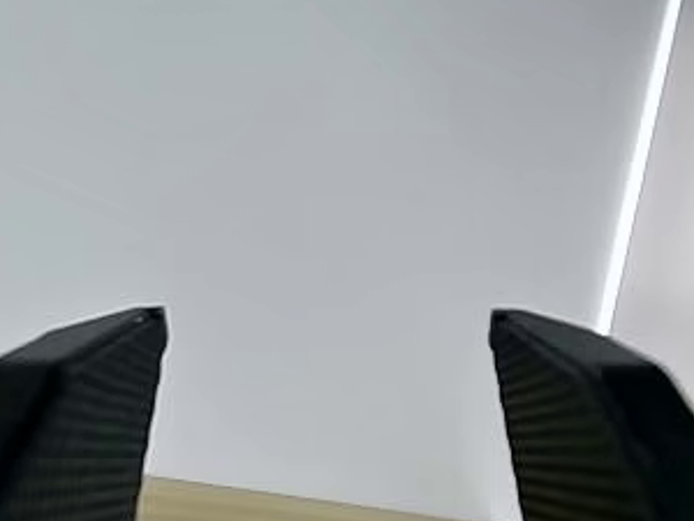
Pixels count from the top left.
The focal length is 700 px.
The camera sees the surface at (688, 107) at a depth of 36in.
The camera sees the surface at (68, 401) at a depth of 3in.
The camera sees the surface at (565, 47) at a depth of 35in.
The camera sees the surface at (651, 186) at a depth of 37in.
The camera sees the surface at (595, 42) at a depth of 35in.
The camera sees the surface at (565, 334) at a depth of 3in.
